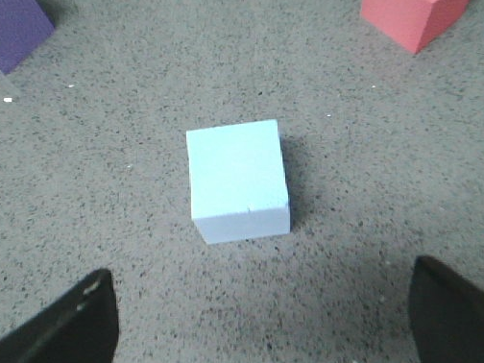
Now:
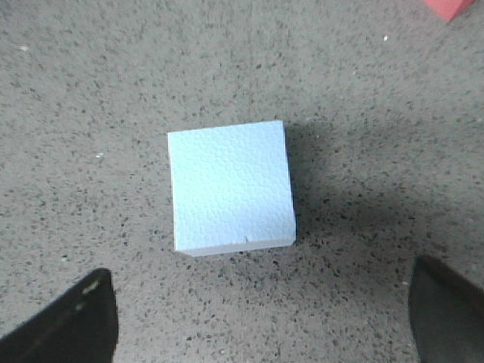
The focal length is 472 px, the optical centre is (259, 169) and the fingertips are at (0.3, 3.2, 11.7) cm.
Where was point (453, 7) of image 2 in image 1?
[416, 41]
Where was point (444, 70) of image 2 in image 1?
[412, 91]
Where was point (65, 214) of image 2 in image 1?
[101, 213]
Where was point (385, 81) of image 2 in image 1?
[364, 101]
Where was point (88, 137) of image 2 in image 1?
[121, 152]
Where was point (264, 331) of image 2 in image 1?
[267, 305]
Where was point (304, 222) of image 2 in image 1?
[300, 214]
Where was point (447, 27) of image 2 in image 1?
[414, 58]
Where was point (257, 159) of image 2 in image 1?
[257, 149]
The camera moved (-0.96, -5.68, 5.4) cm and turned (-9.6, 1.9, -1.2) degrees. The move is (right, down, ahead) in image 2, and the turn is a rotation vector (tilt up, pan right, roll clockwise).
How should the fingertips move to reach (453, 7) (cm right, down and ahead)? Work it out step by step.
Same point in image 1: (416, 41)
Lens distortion: small
Without the rotation = (416, 41) rotated by (9.6, -1.9, 1.2) degrees = (411, -43)
Parallax in y = -43 − 7 = -50 px
Pixels from centre = -43 − 169 = -212 px
Depth = (focal length × move down − pixels from centre × move ahead) / parallax = (472 × (-5.68) − (-212) × 5.4) / (-50) = (-2680.96 − (-1144.8)) / (-50) = -1536.16 / (-50) = 30.7 cm
Right of the camera = (x − centre x) × depth / focal length = (453 − 259) × 30.7 / 472 = 12.6 cm
Down from the camera = (y − centre y) × depth / focal length = (7 − 169) × 30.7 / 472 = -10.5 cm
From the fingertips = (right, down, depth) − fingertips = (12.6, -10.5, 30.7) − (0.3, 3.2, 11.7) = (12.3, -13.7, 19.0) cm
Is that point where the fingertips would close? no
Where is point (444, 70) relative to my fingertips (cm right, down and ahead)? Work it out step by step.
Same point in image 1: (412, 91)
Lens distortion: small
Without the rotation = (412, 91) rotated by (9.6, -1.9, 1.2) degrees = (403, 11)
Parallax in y = 11 − 70 = -59 px
Pixels from centre = 11 − 169 = -158 px
Depth = (focal length × move down − pixels from centre × move ahead) / parallax = (472 × (-5.68) − (-158) × 5.4) / (-59) = (-2680.96 − (-853.2)) / (-59) = -1827.76 / (-59) = 31.0 cm
Right of the camera ≈ 12.0 cm
Down from the camera ≈ -6.4 cm
From the fingertips = (right, down, depth) − fingertips = (12.0, -6.4, 31.0) − (0.3, 3.2, 11.7) = (11.7, -9.6, 19.3) cm
Is that point where the fingertips would close? no
